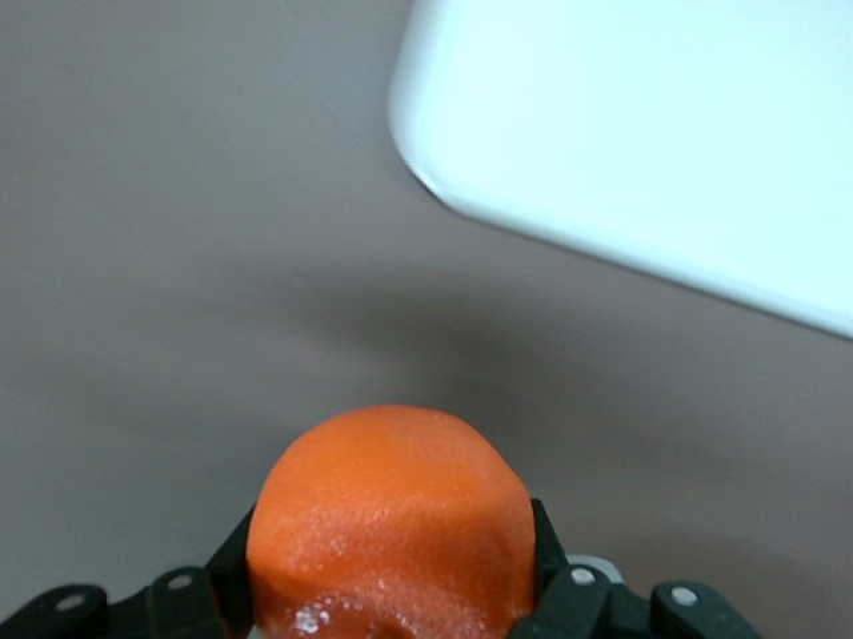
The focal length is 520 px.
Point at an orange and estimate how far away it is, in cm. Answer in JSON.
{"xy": [392, 529], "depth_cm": 11.9}
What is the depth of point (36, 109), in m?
0.228
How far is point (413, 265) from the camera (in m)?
0.250
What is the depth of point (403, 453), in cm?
13.2
